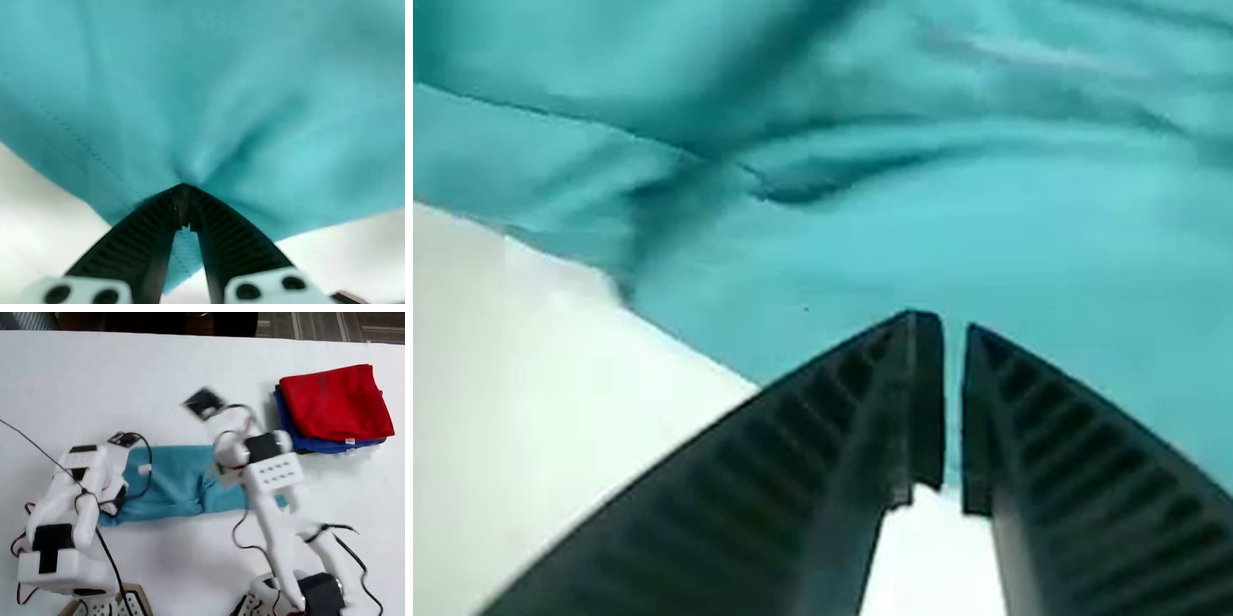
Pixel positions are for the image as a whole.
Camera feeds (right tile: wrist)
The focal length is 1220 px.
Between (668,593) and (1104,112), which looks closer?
(668,593)

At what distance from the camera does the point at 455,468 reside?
0.765 ft

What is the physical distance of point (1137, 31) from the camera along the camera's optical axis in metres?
0.206

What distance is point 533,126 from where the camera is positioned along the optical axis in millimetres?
216

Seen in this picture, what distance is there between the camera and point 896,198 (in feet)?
0.708

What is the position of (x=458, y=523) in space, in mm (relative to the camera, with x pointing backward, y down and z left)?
(-236, 38, 64)

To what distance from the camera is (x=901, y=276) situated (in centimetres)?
22.0

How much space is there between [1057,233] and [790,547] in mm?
128

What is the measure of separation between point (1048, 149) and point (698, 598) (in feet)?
0.445

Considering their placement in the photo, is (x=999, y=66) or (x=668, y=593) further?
(x=999, y=66)

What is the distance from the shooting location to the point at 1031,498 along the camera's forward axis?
104mm

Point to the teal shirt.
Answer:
[1009,74]

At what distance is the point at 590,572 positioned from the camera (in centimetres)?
9.8

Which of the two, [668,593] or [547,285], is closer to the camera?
[668,593]

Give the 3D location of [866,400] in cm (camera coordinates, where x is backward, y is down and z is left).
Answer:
(-11.9, 0.9, -0.4)

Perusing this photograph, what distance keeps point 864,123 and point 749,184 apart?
2.3 cm

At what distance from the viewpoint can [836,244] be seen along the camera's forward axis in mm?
219
